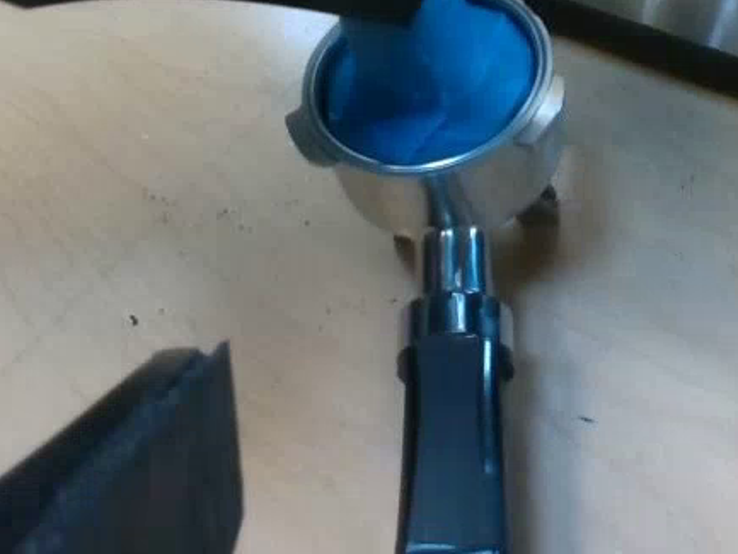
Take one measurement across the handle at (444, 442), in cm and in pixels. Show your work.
Physical size ≈ 2.0 cm
Edges: (404, 442), (501, 443)
Size in pixels = √((501 - 404)² + (443 - 442)²) = 97 px
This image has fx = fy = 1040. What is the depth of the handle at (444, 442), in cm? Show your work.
Depth = focal length · physical size / size in pixels = 1040 · 2.0 / 97 = 21.4 cm
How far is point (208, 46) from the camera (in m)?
0.366
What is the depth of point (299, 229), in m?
0.302
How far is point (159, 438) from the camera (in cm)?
8.8
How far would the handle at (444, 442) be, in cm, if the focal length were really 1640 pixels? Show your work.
Depth = focal length · physical size / size in pixels = 1640 · 2.0 / 97 = 33.8 cm
